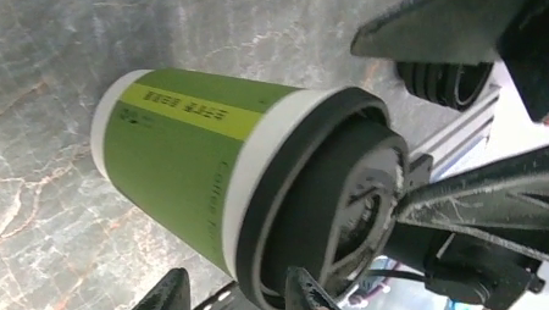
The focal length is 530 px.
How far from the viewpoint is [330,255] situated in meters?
0.166

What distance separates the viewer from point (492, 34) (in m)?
0.239

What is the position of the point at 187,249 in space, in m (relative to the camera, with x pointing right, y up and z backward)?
(-0.054, -0.058, -0.316)

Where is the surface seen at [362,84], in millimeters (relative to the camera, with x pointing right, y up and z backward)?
(68, 54, -425)

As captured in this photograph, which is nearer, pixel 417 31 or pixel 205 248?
pixel 205 248

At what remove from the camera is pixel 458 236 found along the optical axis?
45.3 centimetres

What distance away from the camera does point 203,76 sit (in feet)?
0.728

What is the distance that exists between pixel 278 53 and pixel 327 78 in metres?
0.064

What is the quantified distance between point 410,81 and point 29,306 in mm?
343

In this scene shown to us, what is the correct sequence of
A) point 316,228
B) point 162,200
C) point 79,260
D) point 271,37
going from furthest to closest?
point 271,37 > point 79,260 > point 162,200 > point 316,228

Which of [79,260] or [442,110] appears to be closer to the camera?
[79,260]

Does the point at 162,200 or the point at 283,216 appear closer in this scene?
the point at 283,216

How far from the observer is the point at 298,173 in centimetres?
16.8

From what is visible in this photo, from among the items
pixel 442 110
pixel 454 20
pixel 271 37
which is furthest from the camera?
pixel 442 110

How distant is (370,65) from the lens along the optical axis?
425mm

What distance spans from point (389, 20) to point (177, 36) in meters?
0.101

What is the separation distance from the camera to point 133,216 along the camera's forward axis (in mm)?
274

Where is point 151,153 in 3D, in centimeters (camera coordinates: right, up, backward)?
(-4.7, 0.1, -20.2)

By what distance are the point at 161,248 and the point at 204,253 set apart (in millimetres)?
118

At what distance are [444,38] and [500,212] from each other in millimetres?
86

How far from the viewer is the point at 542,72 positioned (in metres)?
0.236

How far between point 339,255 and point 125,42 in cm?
13.6

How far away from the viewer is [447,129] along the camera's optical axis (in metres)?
0.615
